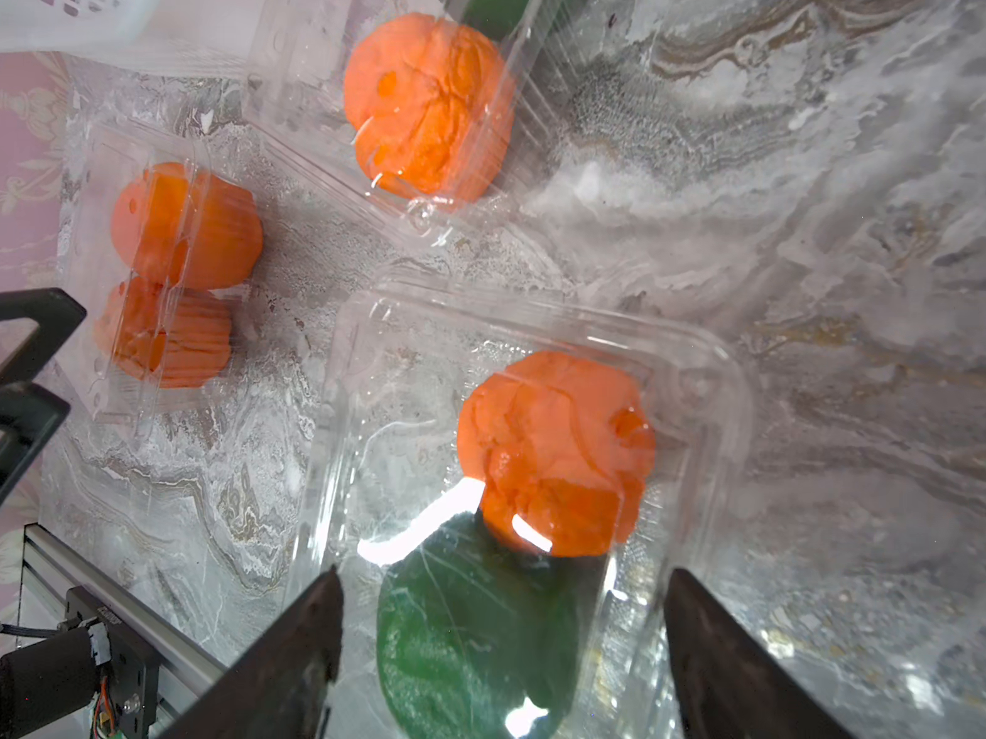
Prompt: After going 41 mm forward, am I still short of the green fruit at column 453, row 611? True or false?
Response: false

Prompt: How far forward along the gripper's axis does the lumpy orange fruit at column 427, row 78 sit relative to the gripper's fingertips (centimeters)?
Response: 11.7 cm

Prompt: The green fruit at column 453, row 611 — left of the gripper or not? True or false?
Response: true

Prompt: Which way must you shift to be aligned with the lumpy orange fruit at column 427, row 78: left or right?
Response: left

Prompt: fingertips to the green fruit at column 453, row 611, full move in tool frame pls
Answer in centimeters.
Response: 1.4 cm to the left, 3.0 cm down, 1.7 cm forward

